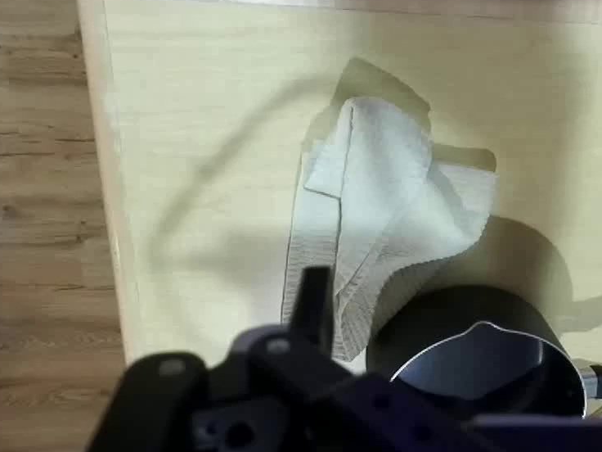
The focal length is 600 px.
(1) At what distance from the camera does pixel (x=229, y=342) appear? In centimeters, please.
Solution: Around 60.7cm.
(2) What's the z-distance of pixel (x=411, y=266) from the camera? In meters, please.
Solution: Approximately 0.572m.
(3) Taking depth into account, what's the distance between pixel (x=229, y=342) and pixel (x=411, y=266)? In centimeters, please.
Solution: It comes to 19.5cm.
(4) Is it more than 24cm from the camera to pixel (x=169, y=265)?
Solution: yes
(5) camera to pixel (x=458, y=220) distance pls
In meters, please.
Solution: It's about 0.546m away.
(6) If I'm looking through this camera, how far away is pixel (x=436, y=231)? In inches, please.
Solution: That's 21.4in.
